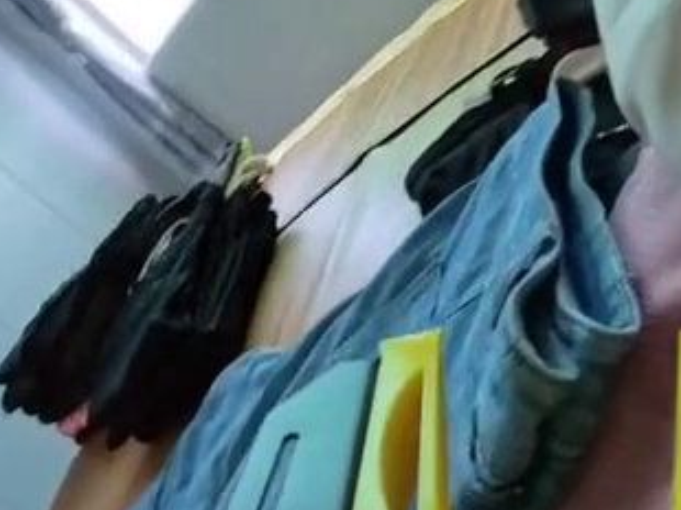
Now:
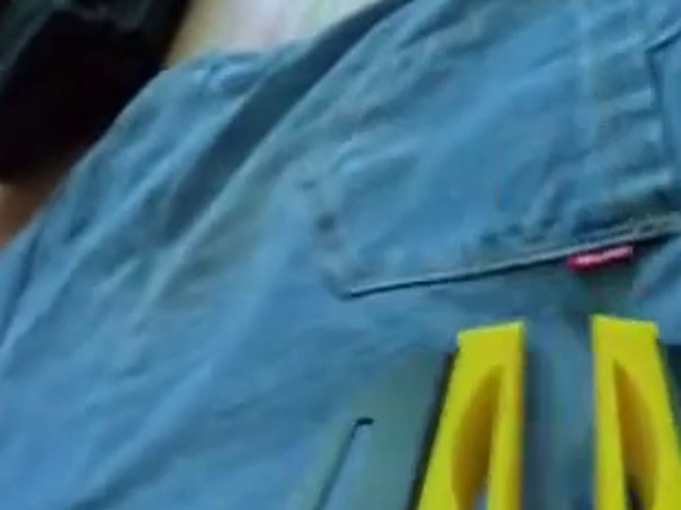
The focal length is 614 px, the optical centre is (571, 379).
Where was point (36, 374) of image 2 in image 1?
out of view
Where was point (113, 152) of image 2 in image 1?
[204, 426]
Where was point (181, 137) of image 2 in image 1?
[239, 417]
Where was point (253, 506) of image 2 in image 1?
out of view
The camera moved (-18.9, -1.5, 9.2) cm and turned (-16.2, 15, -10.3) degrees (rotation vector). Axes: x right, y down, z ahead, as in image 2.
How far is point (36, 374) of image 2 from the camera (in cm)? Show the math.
Same point in image 1: out of view, so can't triangulate
Depth by eye ~ 31.8 cm
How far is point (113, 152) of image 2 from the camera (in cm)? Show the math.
Same point in image 1: (204, 426)
Lens distortion: too large to triangulate
Depth by eye ~ 38.7 cm
